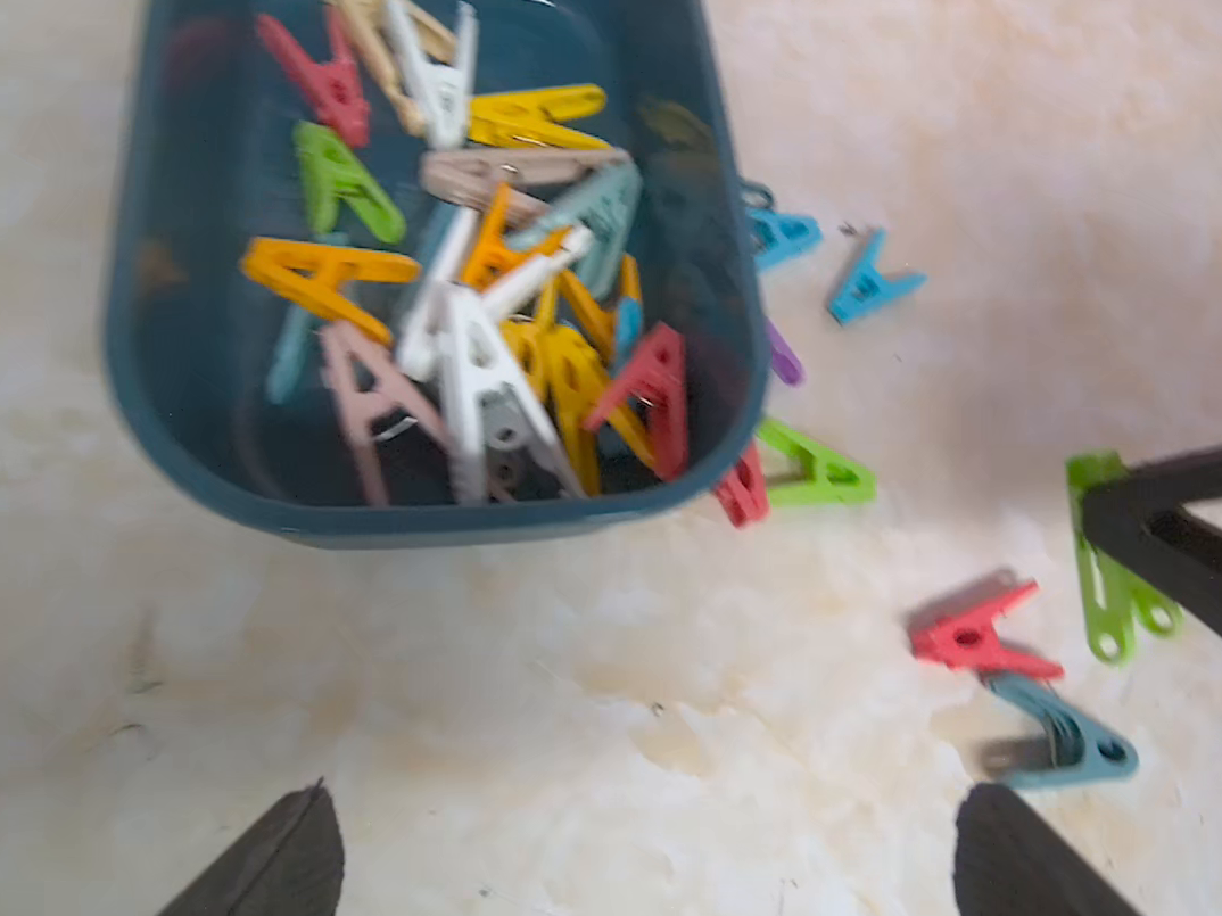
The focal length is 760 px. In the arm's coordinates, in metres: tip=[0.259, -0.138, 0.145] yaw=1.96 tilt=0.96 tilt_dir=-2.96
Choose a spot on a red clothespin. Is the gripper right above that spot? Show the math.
Red clothespin: at (327, 81)
Going straight down, the gripper lands at: (495, 831)
Offset right in the image: about -0.079 m
Offset up in the image: about 0.218 m
Image right, in the arm's axes = (cos(yaw), sin(yaw)) = (cos(1.96), sin(1.96)) = (-0.379, 0.925)
Image up, in the arm's axes = (-sin(yaw), cos(yaw)) = (-0.925, -0.379)
Move = offset right * image right + offset up * image up = -0.079 * (-0.379, 0.925) + 0.218 * (-0.925, -0.379) = (-0.172, -0.156) m
Target = tip + move = (0.259, -0.138) + (-0.172, -0.156) = (0.087, -0.294) m
Length of the move = sqrt((-0.172)^2 + (-0.156)^2) = 0.232 m
Lined up (within 0.02 m)? 0.232 >= 0.02, so no
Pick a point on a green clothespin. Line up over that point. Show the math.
Green clothespin: at (335, 181)
Going straight down, the gripper lands at: (495, 831)
Offset right in the image: about -0.070 m
Offset up in the image: about 0.180 m
Image right, in the arm's axes = (cos(yaw), sin(yaw)) = (cos(1.96), sin(1.96)) = (-0.379, 0.925)
Image up, in the arm's axes = (-sin(yaw), cos(yaw)) = (-0.925, -0.379)
Move = offset right * image right + offset up * image up = -0.070 * (-0.379, 0.925) + 0.180 * (-0.925, -0.379) = (-0.140, -0.133) m
Target = tip + move = (0.259, -0.138) + (-0.140, -0.133) = (0.119, -0.271) m
Length of the move = sqrt((-0.140)^2 + (-0.133)^2) = 0.193 m
Lined up to begin with (within 0.02 m)? 0.193 >= 0.02, so no
